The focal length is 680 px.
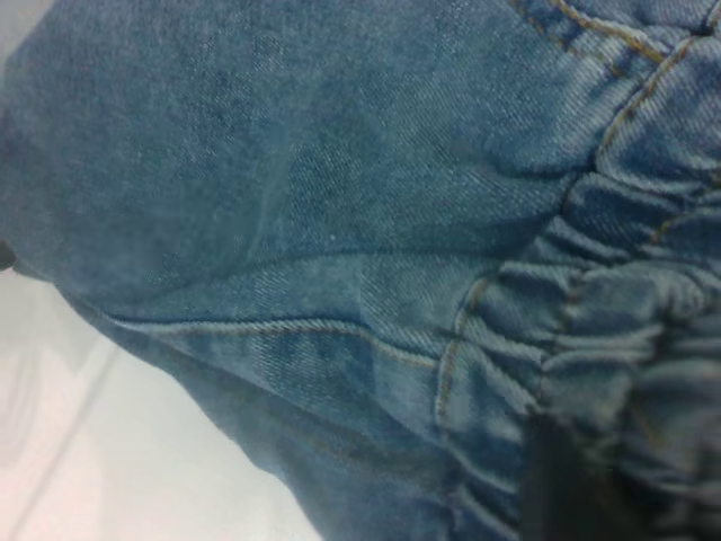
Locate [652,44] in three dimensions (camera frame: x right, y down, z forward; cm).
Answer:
(7.5, -5.9, 17.5)

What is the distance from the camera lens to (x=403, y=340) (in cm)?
19.5

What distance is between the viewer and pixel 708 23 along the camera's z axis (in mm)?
162

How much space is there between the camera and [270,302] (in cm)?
22.1

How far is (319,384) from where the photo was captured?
0.211m

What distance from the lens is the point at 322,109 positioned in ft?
0.729

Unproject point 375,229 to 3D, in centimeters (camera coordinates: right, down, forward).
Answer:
(0.7, -1.5, 21.0)

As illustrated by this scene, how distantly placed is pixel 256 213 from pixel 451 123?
0.232ft

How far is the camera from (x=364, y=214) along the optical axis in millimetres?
212

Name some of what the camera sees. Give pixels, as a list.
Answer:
- waistband (608, 293)

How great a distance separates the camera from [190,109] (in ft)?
0.781

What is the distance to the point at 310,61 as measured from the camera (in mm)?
225

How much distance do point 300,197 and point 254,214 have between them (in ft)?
0.063

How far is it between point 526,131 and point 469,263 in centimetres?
4.0

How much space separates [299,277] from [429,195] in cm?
4.9
